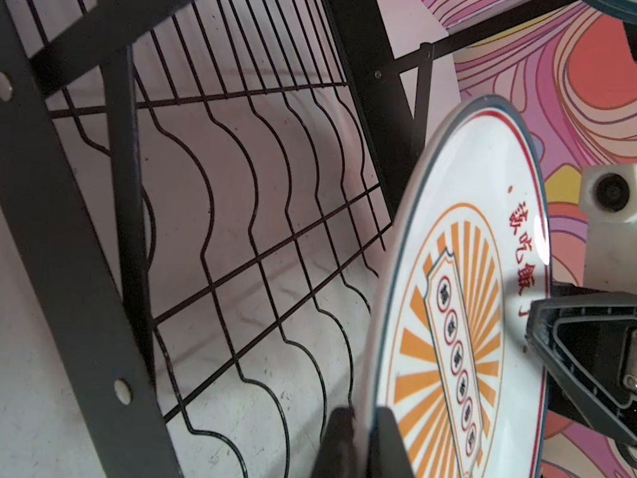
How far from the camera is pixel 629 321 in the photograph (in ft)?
0.67

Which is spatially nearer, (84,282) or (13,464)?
(84,282)

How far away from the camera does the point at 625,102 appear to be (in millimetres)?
621

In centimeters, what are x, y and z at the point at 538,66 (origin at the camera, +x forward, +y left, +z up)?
(70.6, -39.8, 29.1)

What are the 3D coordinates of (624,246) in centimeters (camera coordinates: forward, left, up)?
(23.0, -17.7, -0.4)

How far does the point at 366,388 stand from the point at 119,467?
0.392ft

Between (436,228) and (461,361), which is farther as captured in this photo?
(461,361)

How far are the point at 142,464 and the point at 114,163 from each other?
0.308 ft

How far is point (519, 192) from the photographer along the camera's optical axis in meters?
0.19

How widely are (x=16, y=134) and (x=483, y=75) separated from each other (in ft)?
2.62

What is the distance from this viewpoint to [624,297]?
0.664ft

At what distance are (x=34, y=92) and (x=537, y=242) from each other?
0.21m

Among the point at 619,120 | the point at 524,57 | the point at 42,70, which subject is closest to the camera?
the point at 42,70

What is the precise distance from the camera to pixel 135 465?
158 mm

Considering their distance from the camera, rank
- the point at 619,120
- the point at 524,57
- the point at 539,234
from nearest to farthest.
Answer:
the point at 539,234 → the point at 619,120 → the point at 524,57

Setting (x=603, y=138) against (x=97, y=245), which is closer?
(x=97, y=245)

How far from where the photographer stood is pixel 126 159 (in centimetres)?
12.7

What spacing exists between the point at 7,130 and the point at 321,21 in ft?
0.93

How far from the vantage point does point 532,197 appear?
0.19 meters

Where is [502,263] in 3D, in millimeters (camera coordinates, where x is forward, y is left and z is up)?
(185, -83, -10)

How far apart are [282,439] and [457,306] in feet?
0.52

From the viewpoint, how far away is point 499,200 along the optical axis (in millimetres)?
177

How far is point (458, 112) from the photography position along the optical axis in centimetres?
11.4
